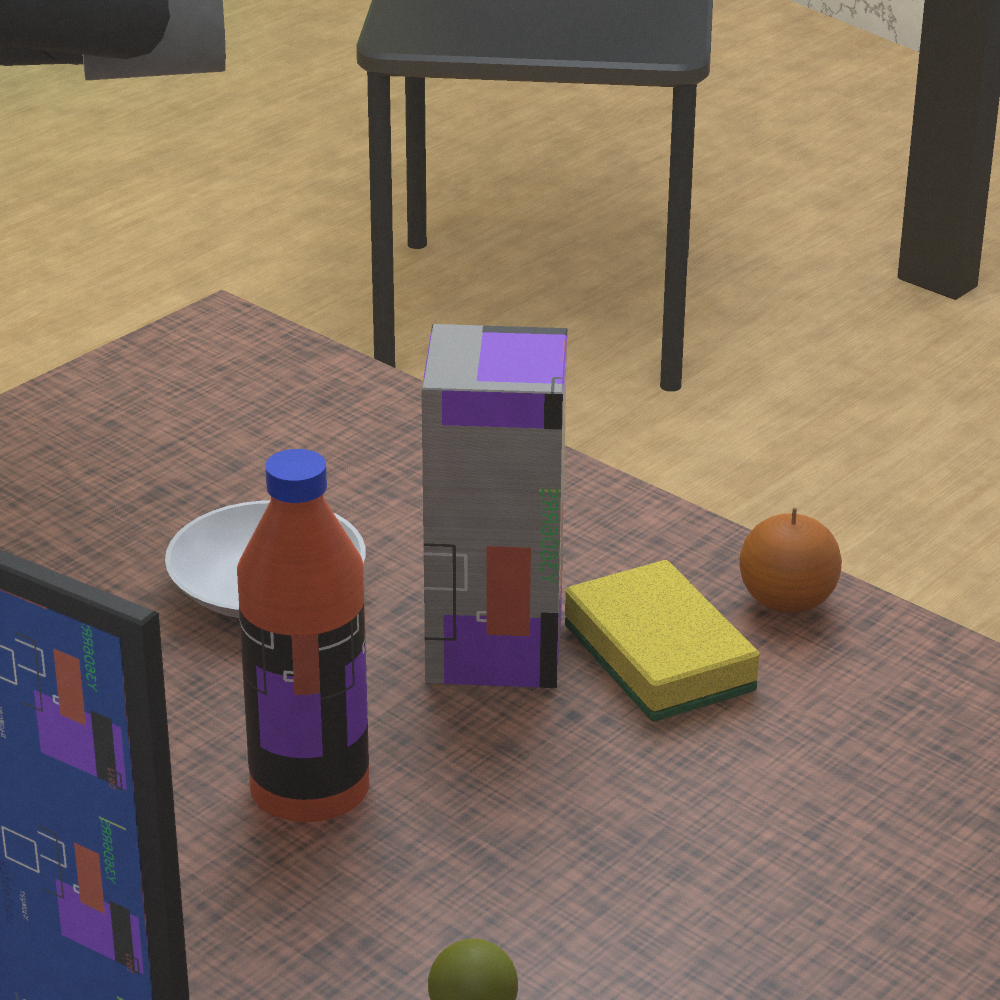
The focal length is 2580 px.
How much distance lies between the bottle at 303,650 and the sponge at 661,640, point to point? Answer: About 0.24 meters, straight-line.
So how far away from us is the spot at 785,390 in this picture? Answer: That's 3.40 meters.
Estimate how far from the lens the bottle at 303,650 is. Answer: I'd estimate 1.29 meters.
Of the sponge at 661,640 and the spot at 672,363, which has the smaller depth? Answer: Pretty sure it's the sponge at 661,640.
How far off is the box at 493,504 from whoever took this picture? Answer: About 1.39 meters.
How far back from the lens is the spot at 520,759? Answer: 1.40 meters, roughly.
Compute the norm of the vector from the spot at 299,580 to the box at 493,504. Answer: 0.15 meters or so.
